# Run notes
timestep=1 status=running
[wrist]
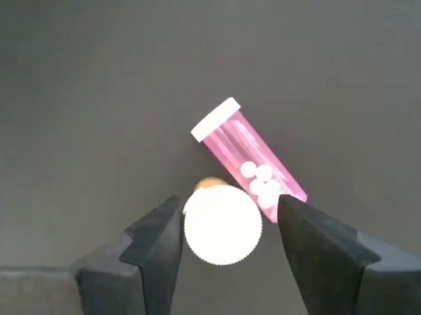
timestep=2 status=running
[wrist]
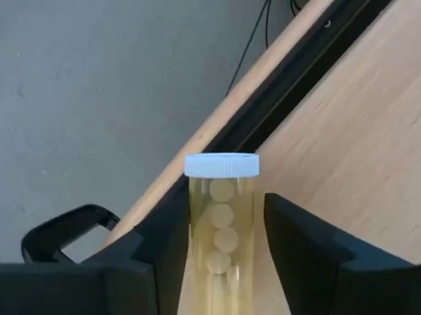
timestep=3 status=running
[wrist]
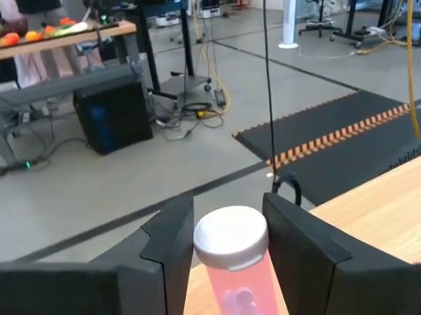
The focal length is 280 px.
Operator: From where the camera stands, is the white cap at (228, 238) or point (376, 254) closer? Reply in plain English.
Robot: Pretty sure it's point (376, 254).
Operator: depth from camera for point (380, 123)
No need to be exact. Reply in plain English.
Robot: It's about 2.13 m away.
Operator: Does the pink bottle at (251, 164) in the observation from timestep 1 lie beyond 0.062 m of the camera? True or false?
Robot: true
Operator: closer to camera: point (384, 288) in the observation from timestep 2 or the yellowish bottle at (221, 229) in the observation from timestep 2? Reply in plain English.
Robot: Going with point (384, 288) in the observation from timestep 2.
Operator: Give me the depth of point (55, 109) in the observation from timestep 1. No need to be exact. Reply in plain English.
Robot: Approximately 0.16 m.
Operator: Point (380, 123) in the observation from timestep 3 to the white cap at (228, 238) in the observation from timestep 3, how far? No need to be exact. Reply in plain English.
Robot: Estimated: 2.40 m.
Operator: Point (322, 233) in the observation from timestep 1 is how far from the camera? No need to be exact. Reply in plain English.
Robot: Roughly 0.07 m.
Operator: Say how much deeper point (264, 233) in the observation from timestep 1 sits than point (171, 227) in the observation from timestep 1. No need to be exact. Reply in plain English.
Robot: My estimate is 0.07 m.
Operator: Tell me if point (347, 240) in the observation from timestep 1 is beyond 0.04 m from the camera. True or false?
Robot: true
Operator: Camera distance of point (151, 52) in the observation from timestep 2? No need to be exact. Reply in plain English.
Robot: Point (151, 52) in the observation from timestep 2 sits about 1.04 m away.
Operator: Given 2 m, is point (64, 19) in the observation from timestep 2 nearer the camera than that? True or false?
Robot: true
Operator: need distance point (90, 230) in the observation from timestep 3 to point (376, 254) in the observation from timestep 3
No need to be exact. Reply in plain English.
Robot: About 1.65 m.
